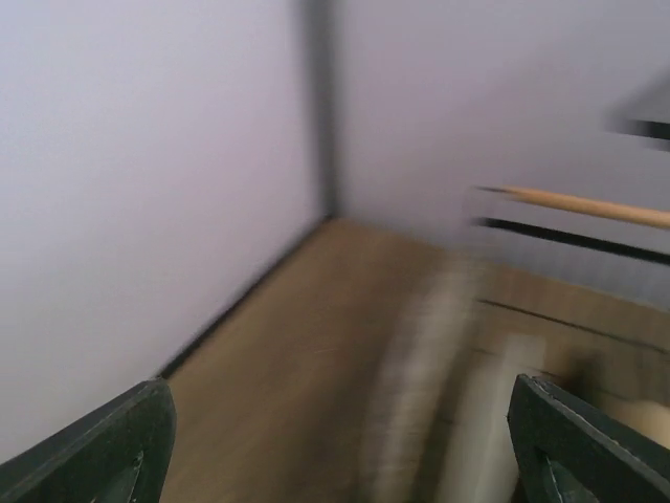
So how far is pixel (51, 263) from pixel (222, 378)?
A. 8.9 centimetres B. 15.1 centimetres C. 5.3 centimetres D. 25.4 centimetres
D
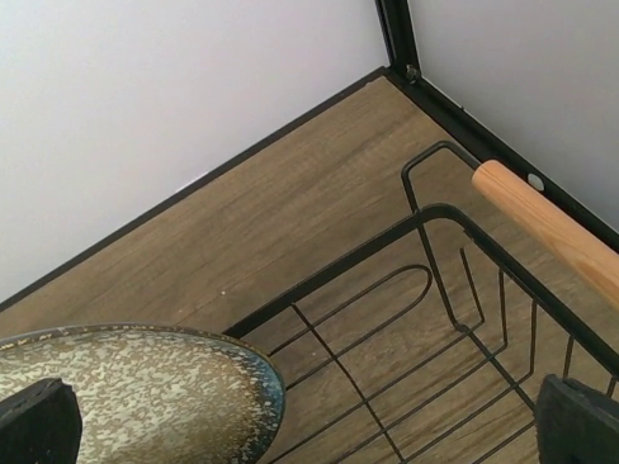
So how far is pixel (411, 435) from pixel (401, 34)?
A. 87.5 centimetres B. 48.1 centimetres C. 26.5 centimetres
B
